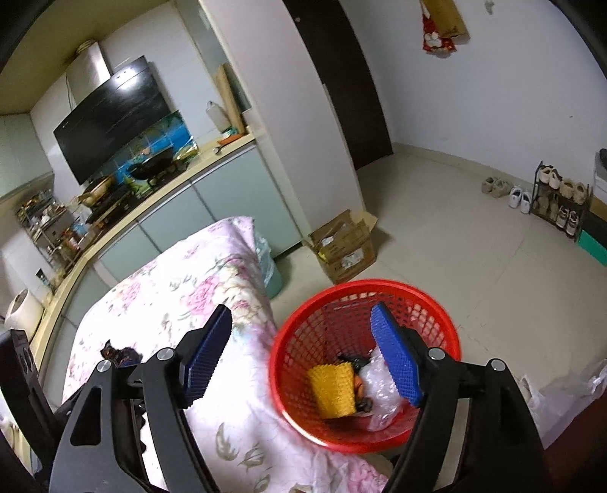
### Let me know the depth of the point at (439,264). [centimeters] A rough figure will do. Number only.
100

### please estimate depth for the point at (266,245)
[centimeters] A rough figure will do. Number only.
117

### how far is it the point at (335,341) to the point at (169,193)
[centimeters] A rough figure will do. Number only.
108

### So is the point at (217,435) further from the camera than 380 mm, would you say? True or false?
False

